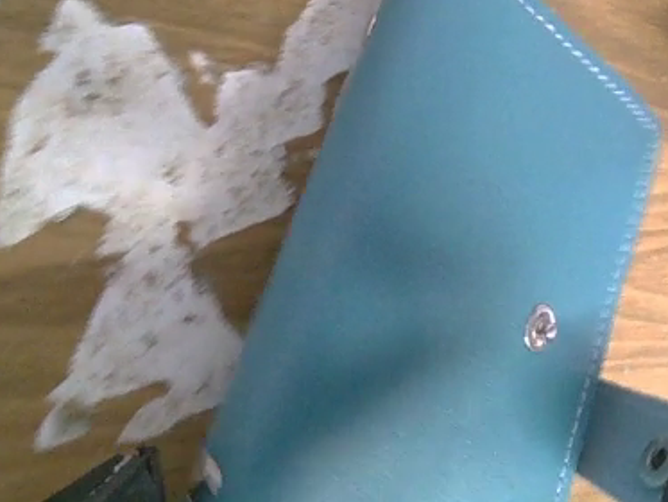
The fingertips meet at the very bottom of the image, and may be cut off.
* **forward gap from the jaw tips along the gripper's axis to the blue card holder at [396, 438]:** 0.5 in
